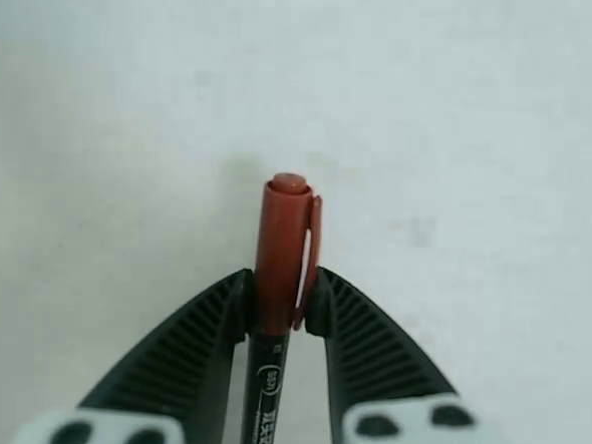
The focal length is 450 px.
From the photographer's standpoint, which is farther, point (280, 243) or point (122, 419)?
point (280, 243)

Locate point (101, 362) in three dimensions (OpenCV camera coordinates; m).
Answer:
(-0.081, 0.059, 0.192)

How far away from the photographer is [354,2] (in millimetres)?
153

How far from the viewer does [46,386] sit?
0.649ft

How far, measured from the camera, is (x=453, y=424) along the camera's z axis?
76 millimetres

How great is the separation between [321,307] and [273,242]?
2.2cm

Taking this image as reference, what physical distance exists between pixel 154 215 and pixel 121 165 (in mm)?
22

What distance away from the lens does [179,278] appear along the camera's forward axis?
7.15 inches

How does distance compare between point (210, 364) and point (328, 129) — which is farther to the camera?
point (328, 129)

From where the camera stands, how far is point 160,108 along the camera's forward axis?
0.16 meters

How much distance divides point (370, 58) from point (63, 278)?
5.69 inches

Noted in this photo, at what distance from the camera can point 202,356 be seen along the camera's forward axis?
98 mm

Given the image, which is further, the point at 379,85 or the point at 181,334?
the point at 379,85

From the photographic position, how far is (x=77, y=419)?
0.08 m

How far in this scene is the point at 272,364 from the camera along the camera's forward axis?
0.460 ft

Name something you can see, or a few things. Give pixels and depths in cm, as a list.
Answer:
- pen (283, 240): 12.4 cm

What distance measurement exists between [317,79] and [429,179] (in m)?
0.06

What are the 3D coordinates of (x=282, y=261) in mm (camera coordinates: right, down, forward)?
(-4, 11, 126)
